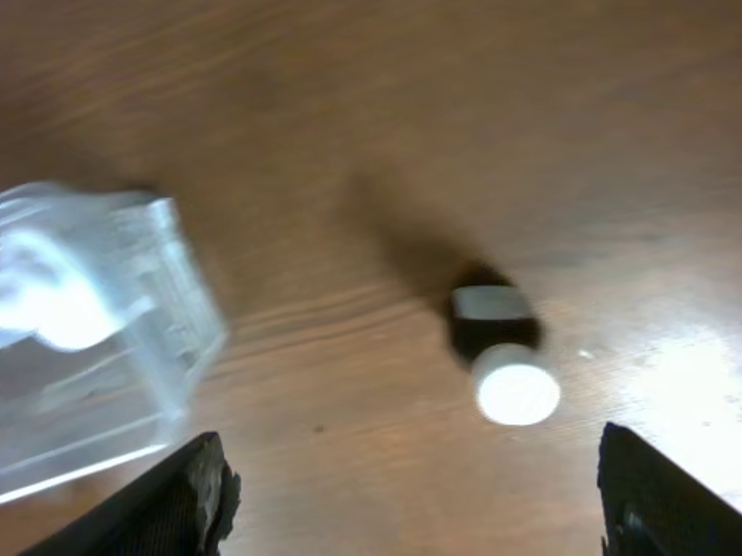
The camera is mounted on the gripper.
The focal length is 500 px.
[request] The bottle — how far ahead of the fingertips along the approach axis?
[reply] 9.7 centimetres ahead.
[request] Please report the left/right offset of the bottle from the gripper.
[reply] 5.5 centimetres to the right to line up with the bottle.
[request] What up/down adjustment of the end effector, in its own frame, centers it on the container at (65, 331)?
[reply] The gripper's vertical error to the container at (65, 331), expressed in its own frame, is 4.5 centimetres down.
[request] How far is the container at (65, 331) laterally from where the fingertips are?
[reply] Approximately 14.8 centimetres to the left.
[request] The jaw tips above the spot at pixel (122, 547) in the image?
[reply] Yes.
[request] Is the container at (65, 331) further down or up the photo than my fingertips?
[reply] In the photo, the container at (65, 331) appears further up.
